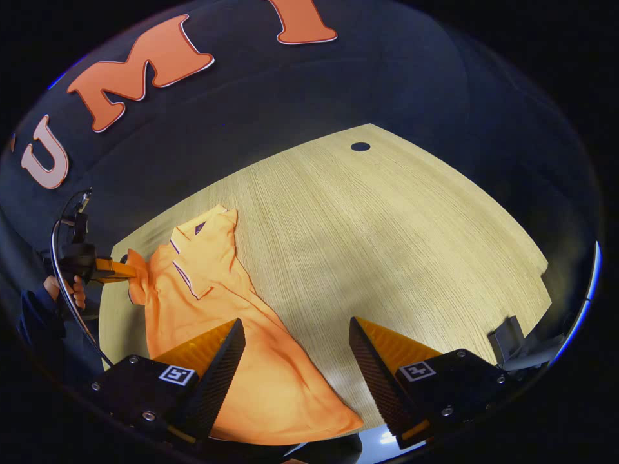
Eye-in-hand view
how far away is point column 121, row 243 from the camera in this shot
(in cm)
52.8 centimeters
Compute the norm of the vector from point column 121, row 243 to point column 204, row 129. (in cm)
56.5 centimeters
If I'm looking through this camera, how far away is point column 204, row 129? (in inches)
16.3 inches
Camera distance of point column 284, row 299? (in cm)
28.2 centimeters
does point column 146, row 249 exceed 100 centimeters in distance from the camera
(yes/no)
no
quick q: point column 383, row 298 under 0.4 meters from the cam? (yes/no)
yes
